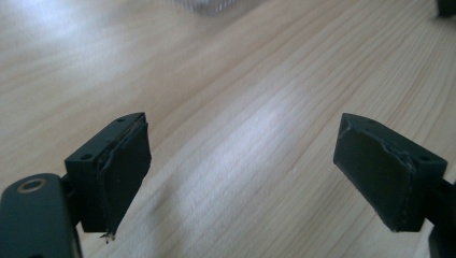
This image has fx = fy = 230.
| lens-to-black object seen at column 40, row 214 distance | 6 centimetres |
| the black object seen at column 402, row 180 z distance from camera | 8 centimetres |
